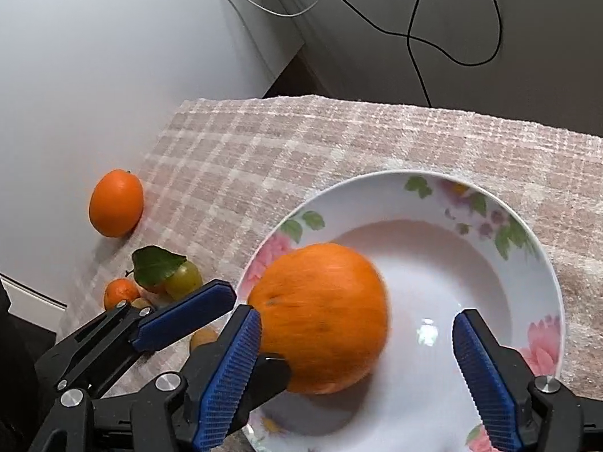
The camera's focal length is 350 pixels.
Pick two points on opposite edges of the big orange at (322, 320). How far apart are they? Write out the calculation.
Real size ≈ 6.7 cm
Endpoints: (304, 247), (340, 391)
Size in the image = √((340 − 304)² + (391 − 247)²) = 148 px
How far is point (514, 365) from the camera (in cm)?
8.0
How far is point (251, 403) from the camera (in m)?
0.109
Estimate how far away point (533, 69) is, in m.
0.451
